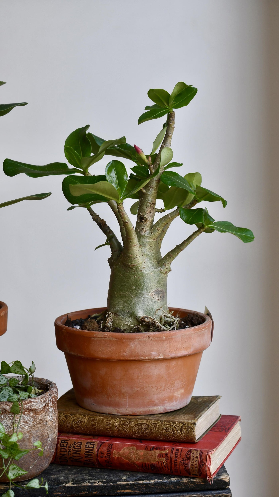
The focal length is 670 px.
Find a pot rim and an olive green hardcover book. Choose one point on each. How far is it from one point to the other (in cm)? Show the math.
Pot rim: pixel (128, 334), depth ≈ 80.9 cm
Olive green hardcover book: pixel (142, 424), depth ≈ 80.7 cm
Offset in the image plane ≈ 11.1 cm
Depth offset = 80.9 - 80.7 = 0.2 cm
Total distance = sqrt(offset in the image plane^2 + depth offset^2) = sqrt(11.1^2 + 0.2^2) = 11.1 cm
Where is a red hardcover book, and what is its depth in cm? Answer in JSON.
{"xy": [153, 452], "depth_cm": 77.7}
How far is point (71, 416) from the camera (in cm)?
84.0
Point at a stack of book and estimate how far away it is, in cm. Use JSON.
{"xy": [147, 438], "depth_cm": 80.3}
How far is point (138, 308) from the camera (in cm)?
87.4
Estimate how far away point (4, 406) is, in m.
0.732
